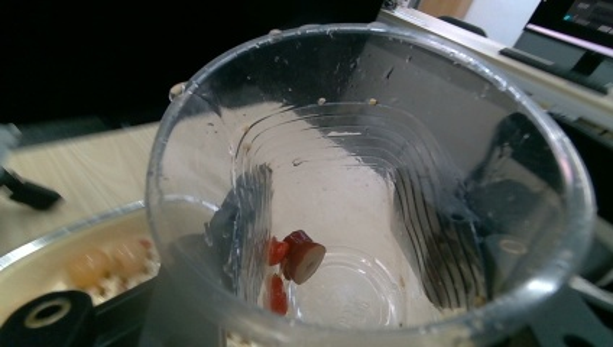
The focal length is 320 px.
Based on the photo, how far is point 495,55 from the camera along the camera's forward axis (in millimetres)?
1374

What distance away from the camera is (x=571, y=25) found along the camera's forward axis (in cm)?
142.3

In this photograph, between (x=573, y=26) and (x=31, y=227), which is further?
(x=573, y=26)

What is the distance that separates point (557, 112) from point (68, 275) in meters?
1.536

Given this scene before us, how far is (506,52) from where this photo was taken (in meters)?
1.432

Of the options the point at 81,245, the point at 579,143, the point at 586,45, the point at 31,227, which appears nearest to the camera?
the point at 81,245

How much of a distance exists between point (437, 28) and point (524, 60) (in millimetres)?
423

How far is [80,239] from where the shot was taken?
7.33 inches

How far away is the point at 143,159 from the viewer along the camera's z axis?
44.2 centimetres

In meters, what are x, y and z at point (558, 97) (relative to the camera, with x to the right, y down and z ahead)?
(0.966, -0.289, 1.191)

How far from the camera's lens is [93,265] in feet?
0.629

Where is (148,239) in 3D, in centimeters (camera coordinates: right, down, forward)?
(-10.9, 4.6, 21.7)

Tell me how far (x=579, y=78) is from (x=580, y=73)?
156mm

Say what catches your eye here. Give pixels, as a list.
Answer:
- clear plastic cup (362, 195)

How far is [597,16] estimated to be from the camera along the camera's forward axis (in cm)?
136.3

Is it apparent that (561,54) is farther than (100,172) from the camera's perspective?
Yes

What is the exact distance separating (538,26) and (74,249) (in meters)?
1.970

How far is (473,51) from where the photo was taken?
1.393 m
